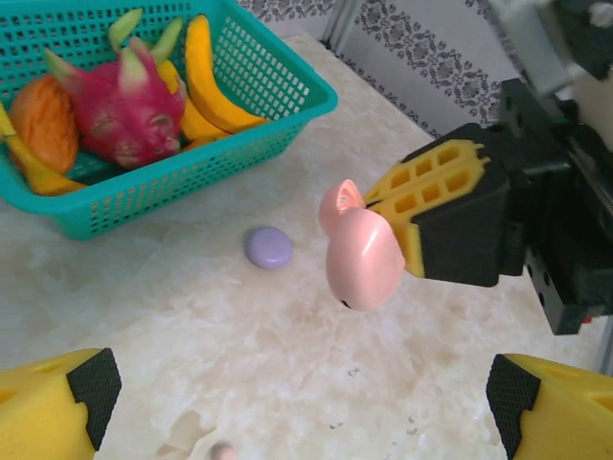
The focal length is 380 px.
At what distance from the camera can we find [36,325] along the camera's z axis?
1.002ft

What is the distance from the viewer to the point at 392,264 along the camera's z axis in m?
0.158

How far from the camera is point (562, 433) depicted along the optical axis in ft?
0.215

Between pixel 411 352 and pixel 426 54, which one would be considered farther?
pixel 426 54

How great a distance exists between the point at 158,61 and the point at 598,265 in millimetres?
472

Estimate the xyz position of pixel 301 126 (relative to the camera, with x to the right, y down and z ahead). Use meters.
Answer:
(0.001, -0.128, 0.456)

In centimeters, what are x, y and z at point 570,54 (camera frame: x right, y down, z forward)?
(7.9, -5.2, 10.9)

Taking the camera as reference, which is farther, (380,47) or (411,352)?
(380,47)

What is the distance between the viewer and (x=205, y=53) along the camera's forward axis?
459mm

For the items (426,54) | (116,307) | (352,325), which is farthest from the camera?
(426,54)

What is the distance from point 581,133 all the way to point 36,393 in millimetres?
192

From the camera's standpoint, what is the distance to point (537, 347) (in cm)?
46.2

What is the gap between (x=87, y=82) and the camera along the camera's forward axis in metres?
0.351

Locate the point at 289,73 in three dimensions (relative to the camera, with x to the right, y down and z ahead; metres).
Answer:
(-0.013, -0.202, 0.475)

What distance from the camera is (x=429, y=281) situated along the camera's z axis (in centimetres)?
46.9

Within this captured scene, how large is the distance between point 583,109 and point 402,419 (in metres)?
0.309

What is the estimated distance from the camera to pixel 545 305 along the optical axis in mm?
161

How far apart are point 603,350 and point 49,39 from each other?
2.539 feet

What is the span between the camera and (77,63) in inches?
17.07

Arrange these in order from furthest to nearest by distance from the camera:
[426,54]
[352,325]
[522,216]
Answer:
1. [426,54]
2. [352,325]
3. [522,216]

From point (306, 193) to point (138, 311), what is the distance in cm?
25.0

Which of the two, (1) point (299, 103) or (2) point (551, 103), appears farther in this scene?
(1) point (299, 103)

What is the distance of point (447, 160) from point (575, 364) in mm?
447
